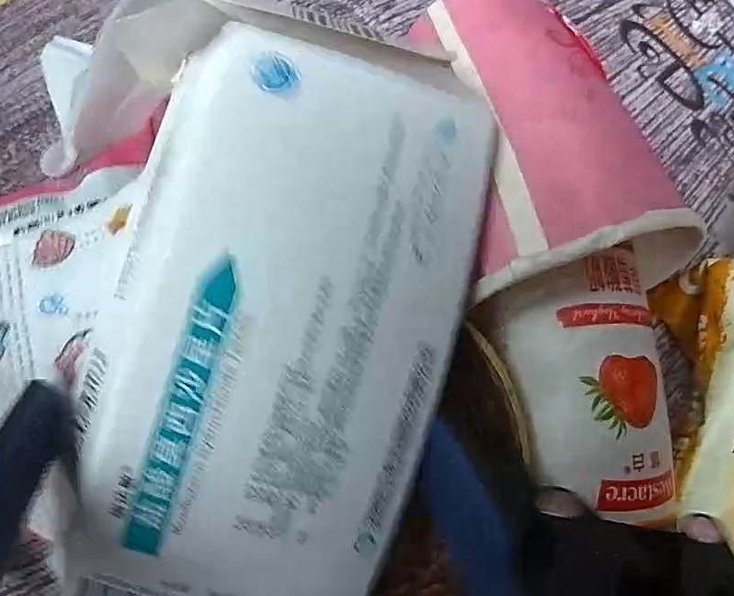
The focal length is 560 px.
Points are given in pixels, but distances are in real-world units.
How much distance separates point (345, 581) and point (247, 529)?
0.91 inches

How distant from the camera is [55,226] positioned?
10.8cm

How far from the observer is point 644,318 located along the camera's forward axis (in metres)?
0.124

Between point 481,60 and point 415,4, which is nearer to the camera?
point 481,60

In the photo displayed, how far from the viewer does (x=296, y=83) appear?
0.106 meters

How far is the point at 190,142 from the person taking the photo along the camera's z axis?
100mm

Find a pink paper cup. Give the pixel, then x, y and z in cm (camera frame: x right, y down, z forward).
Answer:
(559, 138), at (4.5, -3.4, 11.8)

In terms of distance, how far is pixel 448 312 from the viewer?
0.366ft

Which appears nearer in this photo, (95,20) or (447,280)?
(447,280)

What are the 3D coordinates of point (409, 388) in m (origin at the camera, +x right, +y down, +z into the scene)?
(0.009, 0.017, 0.107)

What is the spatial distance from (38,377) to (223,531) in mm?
51

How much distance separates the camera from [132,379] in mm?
92

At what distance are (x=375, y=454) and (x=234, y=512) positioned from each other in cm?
2.8

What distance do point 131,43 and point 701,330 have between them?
0.159 meters

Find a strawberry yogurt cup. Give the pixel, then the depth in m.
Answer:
(600, 384), 0.114 m

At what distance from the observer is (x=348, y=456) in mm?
102

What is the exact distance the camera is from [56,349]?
10.2 cm

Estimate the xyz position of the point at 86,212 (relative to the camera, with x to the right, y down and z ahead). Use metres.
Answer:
(-0.060, -0.018, 0.109)

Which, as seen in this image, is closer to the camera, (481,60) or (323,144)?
(323,144)

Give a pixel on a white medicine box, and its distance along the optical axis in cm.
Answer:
(278, 348), 9.9 cm
